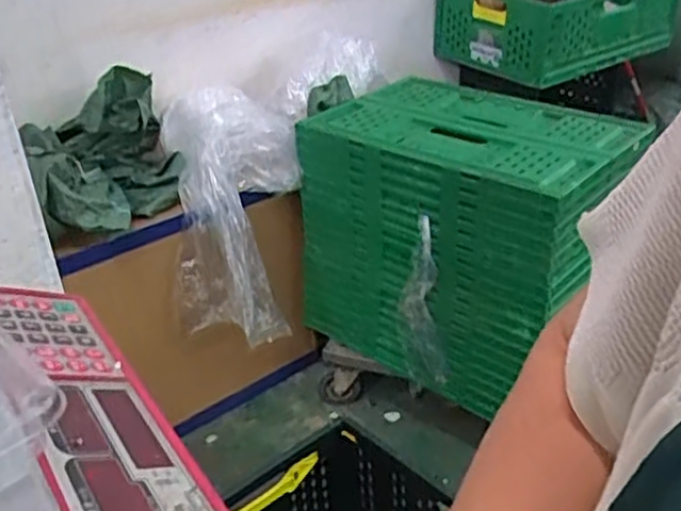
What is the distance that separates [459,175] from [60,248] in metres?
0.722

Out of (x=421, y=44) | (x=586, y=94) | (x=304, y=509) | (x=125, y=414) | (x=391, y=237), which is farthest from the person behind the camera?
(x=586, y=94)

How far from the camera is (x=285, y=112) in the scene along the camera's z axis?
1618 millimetres

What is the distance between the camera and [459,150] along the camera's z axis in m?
1.388

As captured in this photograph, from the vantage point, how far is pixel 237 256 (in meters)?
1.462

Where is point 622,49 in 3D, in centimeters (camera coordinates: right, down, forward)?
(77.3, -56.5, 202.5)

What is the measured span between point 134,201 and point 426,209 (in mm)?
575

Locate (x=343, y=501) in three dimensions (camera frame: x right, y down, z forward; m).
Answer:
(0.006, 0.445, 1.348)

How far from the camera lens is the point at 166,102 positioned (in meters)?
1.592

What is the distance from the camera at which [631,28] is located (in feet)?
6.560

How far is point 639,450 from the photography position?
24.6 centimetres

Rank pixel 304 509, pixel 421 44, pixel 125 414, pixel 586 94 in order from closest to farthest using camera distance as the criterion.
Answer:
pixel 125 414, pixel 304 509, pixel 421 44, pixel 586 94

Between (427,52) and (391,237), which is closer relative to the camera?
(391,237)

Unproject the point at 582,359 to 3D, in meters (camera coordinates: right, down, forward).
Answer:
(0.110, 0.047, 0.337)

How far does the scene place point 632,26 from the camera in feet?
6.558

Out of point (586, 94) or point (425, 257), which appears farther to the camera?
point (586, 94)

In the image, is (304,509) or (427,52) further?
(427,52)

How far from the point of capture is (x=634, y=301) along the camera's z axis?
302mm

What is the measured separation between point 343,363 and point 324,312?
0.128 meters

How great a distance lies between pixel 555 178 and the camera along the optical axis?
124.8 centimetres

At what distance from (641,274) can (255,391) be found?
1615 mm

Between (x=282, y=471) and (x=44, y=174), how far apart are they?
655 millimetres

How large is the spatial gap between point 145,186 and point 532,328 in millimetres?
813
